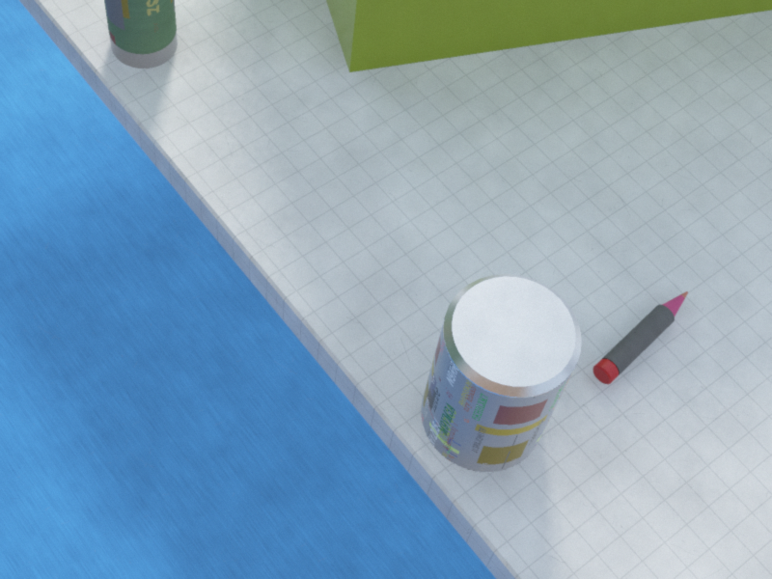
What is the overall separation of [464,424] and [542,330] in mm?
70

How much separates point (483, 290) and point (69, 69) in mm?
1116

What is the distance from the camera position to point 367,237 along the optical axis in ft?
2.65

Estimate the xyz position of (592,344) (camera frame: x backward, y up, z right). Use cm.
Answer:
(-78.2, -3.5, 13.0)

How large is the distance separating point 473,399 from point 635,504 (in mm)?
142

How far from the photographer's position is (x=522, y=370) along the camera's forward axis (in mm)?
643

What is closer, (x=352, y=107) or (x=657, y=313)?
(x=657, y=313)

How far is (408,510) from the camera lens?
4.492ft

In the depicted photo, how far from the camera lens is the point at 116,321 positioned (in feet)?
4.77

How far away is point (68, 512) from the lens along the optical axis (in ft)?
4.37

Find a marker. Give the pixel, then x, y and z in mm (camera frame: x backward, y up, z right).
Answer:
(637, 340), at (-770, -31, 156)

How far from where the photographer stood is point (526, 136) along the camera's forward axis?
862 millimetres

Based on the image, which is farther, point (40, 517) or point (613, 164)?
point (40, 517)

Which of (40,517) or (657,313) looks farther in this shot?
(40,517)

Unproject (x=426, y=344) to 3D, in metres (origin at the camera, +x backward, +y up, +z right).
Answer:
(-0.771, -0.034, 0.025)

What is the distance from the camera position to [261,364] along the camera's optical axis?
1.44m

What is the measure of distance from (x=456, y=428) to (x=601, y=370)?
11.7cm

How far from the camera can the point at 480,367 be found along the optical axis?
0.64m
